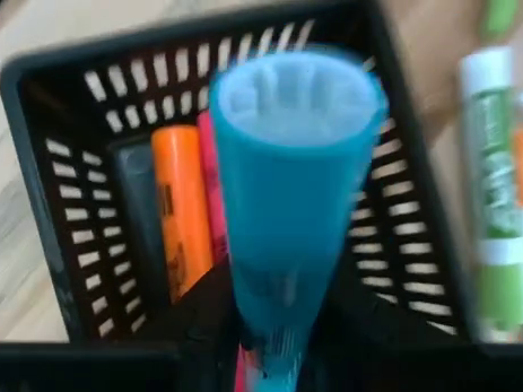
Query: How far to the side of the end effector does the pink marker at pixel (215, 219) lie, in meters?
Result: 0.019 meters to the left.
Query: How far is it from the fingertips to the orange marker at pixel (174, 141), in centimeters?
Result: 6.0 centimeters.
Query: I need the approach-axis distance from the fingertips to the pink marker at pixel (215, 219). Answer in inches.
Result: 1.3 inches.
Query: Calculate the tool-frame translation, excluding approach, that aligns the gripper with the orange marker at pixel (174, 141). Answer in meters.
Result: 0.034 meters to the left, then 0.032 meters up.
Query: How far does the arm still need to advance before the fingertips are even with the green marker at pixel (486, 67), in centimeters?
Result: 7.2 centimeters.
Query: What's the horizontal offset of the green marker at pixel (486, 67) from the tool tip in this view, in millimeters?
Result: 97 millimeters to the right.
